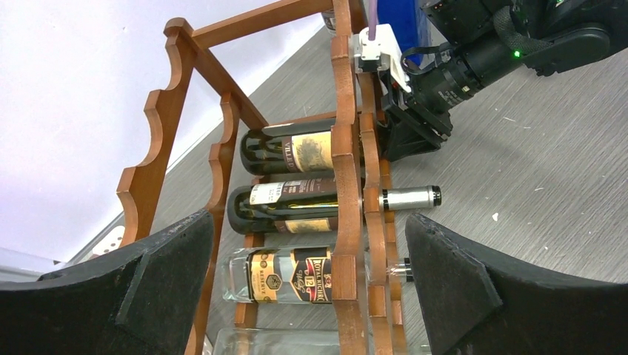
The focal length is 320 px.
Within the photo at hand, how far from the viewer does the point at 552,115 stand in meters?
0.446

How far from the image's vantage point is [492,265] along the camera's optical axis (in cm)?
8.2

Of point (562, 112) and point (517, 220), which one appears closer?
point (517, 220)

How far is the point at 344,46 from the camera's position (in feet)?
0.888

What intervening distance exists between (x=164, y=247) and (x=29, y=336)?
0.044 metres

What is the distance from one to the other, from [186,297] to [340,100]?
0.194 metres

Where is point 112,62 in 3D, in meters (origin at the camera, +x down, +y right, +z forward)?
(-0.190, -0.326, 0.514)

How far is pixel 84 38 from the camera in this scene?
474mm

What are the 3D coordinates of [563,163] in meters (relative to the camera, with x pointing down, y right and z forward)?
(-0.022, 0.327, 0.414)

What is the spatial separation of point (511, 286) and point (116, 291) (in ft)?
0.298

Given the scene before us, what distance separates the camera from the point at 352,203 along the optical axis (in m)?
0.225

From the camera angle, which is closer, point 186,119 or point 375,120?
point 375,120

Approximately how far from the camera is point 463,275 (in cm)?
9.2

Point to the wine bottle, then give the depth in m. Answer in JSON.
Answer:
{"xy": [287, 151], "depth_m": 0.467}

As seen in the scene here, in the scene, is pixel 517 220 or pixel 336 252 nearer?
pixel 336 252

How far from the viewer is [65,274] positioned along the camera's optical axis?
0.076 m

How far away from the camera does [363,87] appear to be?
38.1 cm

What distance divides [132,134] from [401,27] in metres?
0.513
